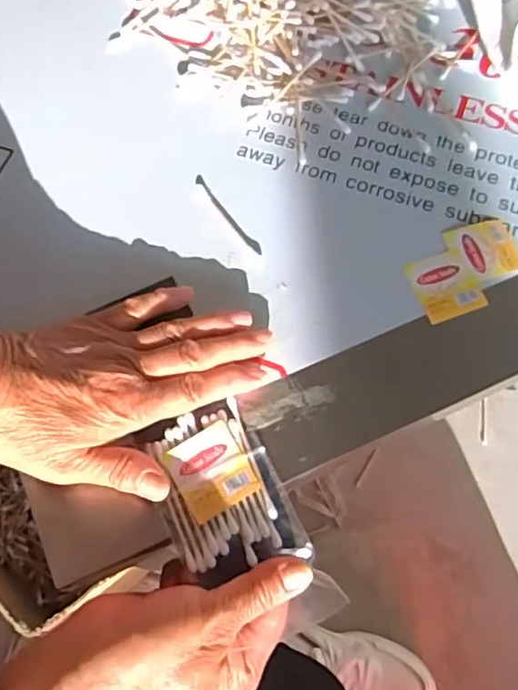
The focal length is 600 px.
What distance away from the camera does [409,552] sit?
751 mm

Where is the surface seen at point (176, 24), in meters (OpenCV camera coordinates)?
(-0.064, -0.248, 0.460)

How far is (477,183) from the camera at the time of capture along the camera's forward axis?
1.348ft

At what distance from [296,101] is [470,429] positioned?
541mm

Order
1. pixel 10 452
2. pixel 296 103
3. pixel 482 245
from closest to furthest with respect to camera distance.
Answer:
pixel 10 452, pixel 482 245, pixel 296 103

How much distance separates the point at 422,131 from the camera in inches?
16.75

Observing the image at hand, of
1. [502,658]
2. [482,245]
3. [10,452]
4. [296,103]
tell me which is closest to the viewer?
[10,452]

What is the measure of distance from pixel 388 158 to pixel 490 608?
584 millimetres

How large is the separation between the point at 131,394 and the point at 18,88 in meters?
0.312

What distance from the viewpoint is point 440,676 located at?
70.2cm

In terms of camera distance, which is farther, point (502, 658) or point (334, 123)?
point (502, 658)

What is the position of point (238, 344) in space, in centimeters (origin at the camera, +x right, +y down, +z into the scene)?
(-1.2, 0.0, 34.4)

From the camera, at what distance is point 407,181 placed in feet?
1.343

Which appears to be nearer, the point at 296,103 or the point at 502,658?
the point at 296,103

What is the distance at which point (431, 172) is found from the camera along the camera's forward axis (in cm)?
41.3

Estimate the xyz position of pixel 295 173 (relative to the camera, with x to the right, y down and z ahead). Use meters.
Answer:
(0.025, -0.118, 0.413)

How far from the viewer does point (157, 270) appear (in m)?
0.382

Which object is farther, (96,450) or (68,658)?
(96,450)

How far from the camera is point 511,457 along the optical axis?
80.0 cm

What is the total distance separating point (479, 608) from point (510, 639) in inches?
1.84

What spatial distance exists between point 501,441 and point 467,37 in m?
0.529

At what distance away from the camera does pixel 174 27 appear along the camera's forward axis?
461 mm

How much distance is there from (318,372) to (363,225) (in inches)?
4.36
